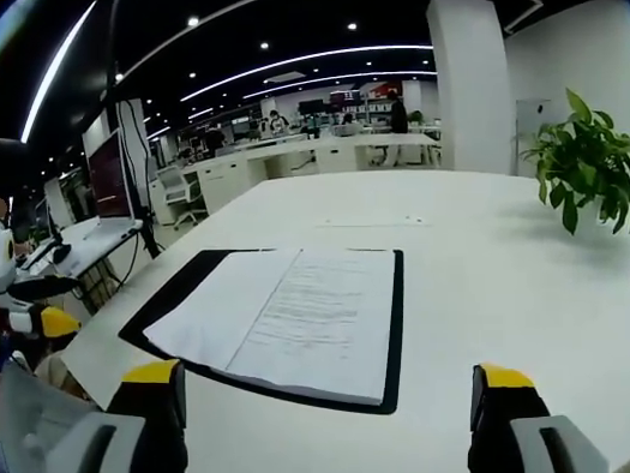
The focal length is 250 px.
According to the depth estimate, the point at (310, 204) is 794 millimetres from the camera.
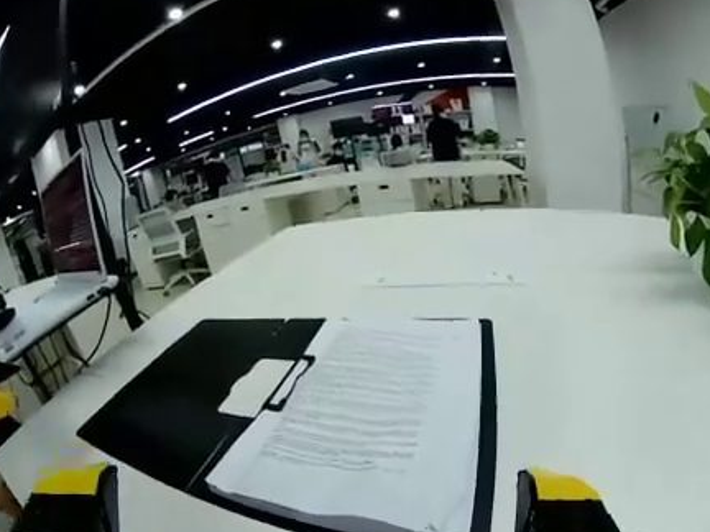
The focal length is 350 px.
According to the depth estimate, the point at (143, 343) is 540 millimetres from the camera.
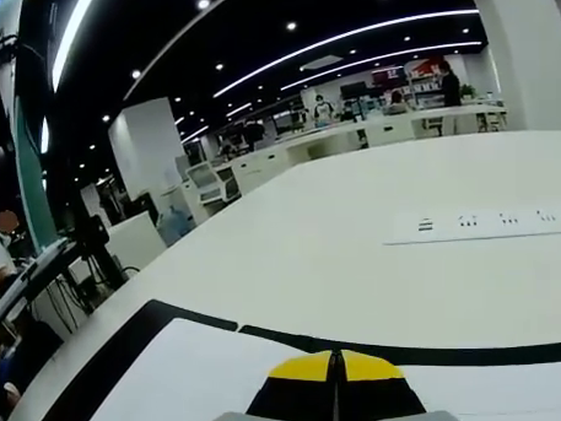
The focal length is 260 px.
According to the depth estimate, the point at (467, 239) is 172 millimetres from the camera.
